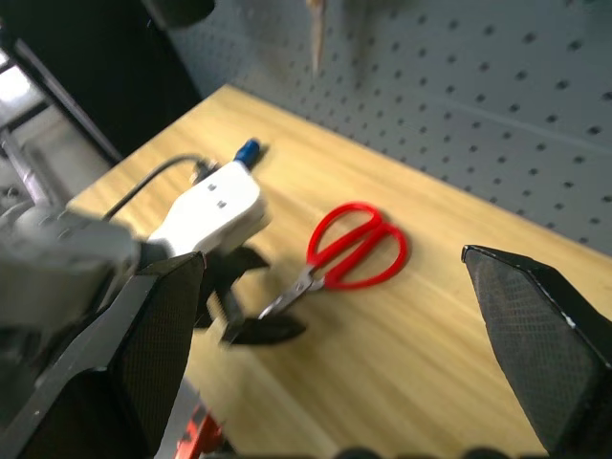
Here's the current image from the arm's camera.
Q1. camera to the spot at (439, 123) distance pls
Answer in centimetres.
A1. The camera is 30.9 cm from the spot at (439, 123).

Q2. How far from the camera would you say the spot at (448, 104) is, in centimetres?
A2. 28.8 cm from the camera.

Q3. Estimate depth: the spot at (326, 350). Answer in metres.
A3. I'd say 0.299 m.

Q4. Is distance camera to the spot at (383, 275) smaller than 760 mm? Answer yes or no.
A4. Yes.

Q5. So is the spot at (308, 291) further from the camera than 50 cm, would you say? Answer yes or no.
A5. No.

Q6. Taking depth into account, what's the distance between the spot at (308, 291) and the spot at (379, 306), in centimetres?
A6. My estimate is 6.2 cm.

